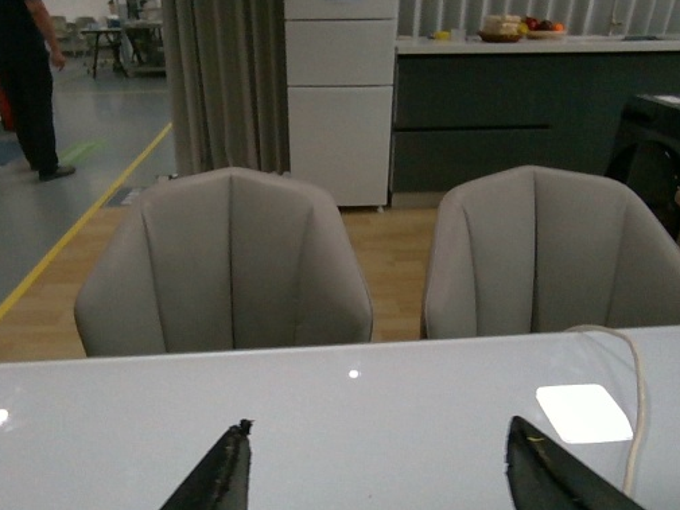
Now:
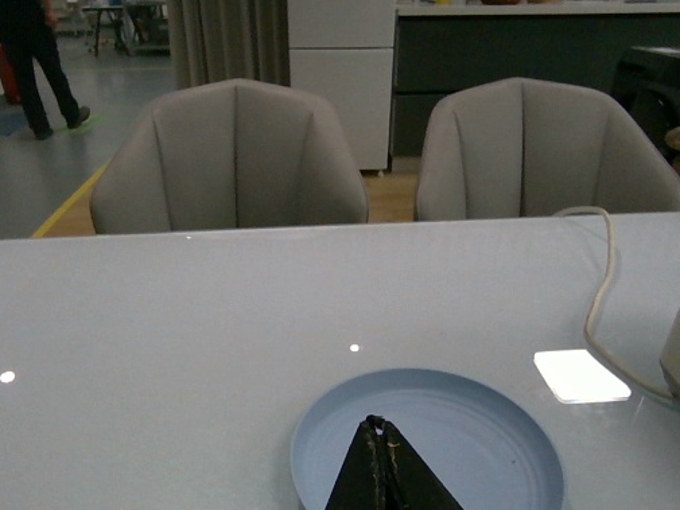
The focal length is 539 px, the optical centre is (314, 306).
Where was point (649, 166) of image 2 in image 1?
[671, 265]
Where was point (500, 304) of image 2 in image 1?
hidden
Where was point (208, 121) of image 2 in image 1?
[201, 215]
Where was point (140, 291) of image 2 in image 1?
[124, 442]
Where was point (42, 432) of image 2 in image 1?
out of view
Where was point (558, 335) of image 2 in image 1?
out of view
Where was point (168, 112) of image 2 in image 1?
[159, 205]
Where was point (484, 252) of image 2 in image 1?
[499, 384]
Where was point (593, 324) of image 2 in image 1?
hidden
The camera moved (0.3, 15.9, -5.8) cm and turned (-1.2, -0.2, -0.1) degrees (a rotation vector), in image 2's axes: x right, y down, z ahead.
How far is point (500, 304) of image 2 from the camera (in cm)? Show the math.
Match in image 1: hidden, so can't triangulate
Depth by eye ~ 61.7 cm
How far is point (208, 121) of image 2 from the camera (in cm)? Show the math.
Match in image 1: (201, 215)
Lens distortion: small
Without the rotation = (201, 215) rotated by (1.2, 0.2, 0.1) degrees = (203, 203)
Shift in y = 203 - 121 = 82 px
Pixels from centre = 203 - 306 = -103 px
Depth = (focal length * move down - pixels from centre * move ahead) / shift = (539 * 15.9 - (-103) * (-5.8)) / 82 = (8570.1 - 597.4) / 82 = 7972.7 / 82 = 97.2 cm
